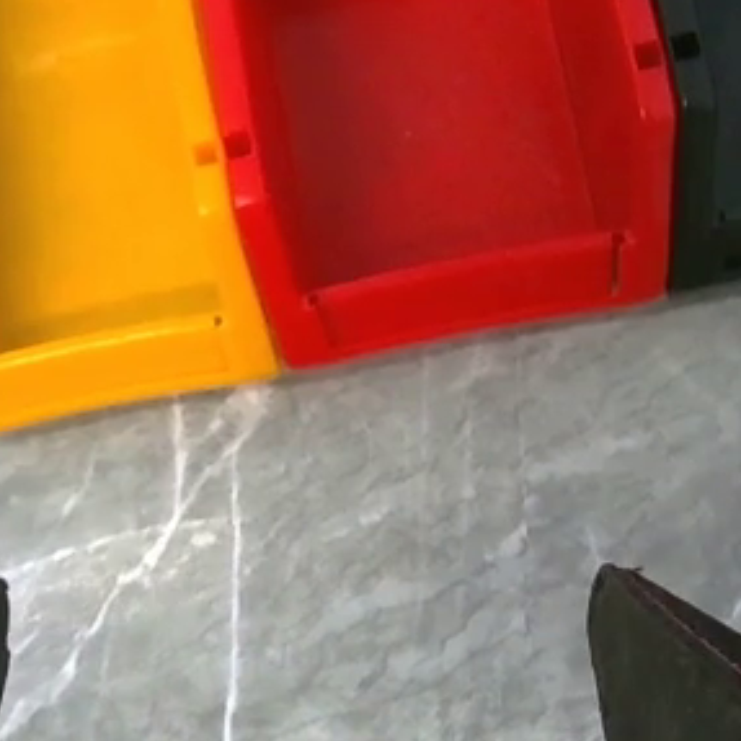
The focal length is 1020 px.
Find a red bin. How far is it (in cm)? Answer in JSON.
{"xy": [435, 52], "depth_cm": 35.3}
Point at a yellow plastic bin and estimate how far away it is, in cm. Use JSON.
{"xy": [34, 259], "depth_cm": 36.6}
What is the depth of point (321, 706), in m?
0.35
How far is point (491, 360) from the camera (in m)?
0.35
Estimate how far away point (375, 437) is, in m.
0.35
